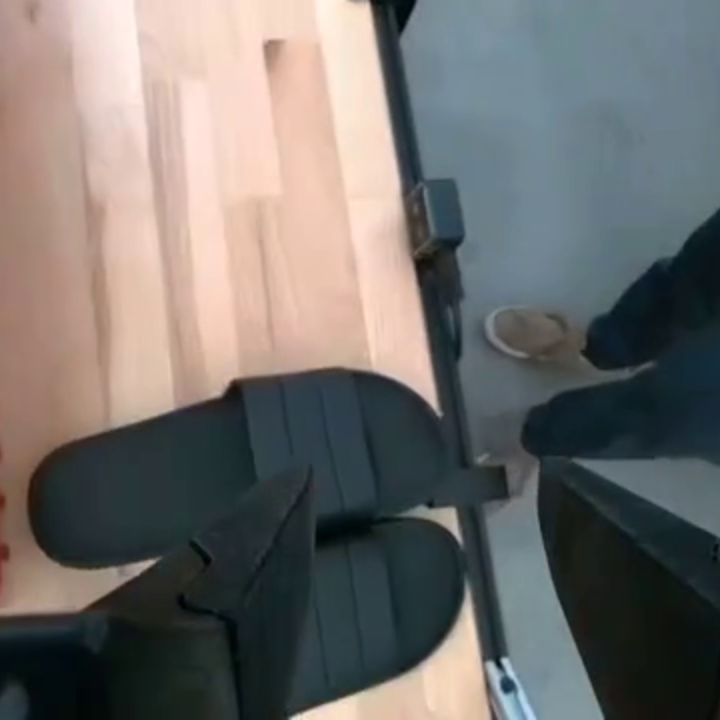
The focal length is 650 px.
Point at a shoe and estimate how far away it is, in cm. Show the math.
Position in the image: (531, 333)
Endpoints: (535, 360), (543, 311)
Size in the image = √((543 - 535)² + (360 - 311)²) = 50 px
Actual size ≈ 10.4 cm
Distance from the camera = focal length × actual size / size in the image = 650 × 10.4 / 50 = 135.2 cm
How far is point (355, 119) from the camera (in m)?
0.511
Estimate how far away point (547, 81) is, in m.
1.543
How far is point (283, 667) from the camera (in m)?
0.079
